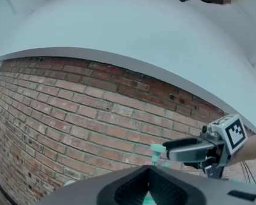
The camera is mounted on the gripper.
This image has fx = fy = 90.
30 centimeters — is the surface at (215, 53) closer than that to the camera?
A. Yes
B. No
B
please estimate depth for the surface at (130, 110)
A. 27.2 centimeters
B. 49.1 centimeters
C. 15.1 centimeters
B
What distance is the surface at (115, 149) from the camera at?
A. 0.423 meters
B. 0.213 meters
A
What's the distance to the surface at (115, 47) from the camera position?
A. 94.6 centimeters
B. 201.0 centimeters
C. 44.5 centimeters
C
